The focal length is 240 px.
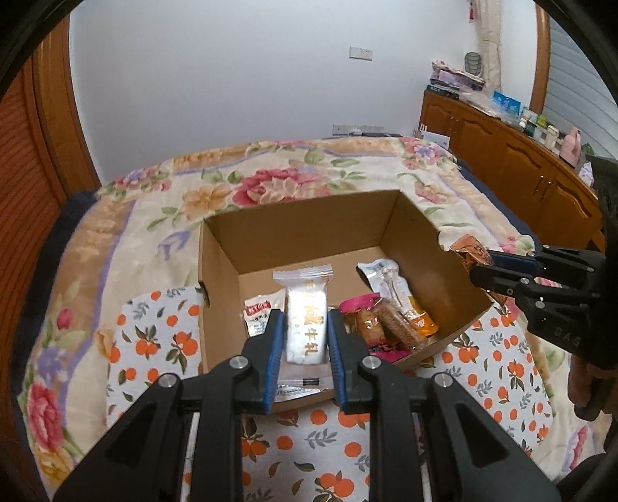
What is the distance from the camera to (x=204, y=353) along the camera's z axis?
0.17 metres

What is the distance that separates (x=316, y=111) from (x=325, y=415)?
1692 mm

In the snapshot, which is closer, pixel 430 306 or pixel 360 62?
pixel 430 306

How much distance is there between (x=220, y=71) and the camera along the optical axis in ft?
3.46

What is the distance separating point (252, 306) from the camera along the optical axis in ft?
1.12

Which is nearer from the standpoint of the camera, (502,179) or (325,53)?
(502,179)

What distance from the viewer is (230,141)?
56.56 inches

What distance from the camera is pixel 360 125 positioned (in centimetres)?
157.8

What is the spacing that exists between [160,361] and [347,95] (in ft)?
5.80

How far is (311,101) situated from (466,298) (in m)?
1.58

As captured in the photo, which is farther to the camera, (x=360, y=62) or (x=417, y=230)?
(x=360, y=62)

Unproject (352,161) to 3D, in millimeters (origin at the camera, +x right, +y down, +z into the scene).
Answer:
(155, -323, 755)

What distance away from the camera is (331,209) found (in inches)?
13.70

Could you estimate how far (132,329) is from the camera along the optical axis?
0.29 meters

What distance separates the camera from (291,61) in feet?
3.70

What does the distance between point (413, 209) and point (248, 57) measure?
4.728ft

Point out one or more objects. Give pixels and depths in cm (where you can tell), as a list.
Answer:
- open cardboard box [309,228]: 36.2 cm
- clear packet [386,276]
- wooden cabinet [502,155]
- floral quilt [270,182]: 65.4 cm
- orange-print cloth [155,340]: 29.3 cm
- white snack packet [305,313]: 12.0 cm

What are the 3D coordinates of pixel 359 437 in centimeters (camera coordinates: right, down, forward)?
(6.4, 21.9, 22.1)
